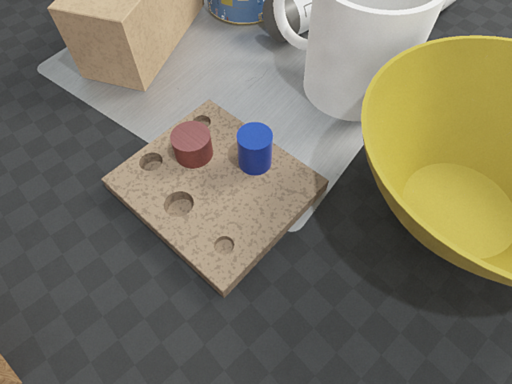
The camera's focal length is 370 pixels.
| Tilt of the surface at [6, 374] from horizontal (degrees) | 90 |
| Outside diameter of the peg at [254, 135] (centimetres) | 2.6 |
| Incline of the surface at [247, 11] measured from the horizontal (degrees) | 90 |
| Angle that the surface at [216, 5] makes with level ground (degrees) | 90 |
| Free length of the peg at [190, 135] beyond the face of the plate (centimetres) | 2.1 |
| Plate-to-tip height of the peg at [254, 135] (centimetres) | 3.1 |
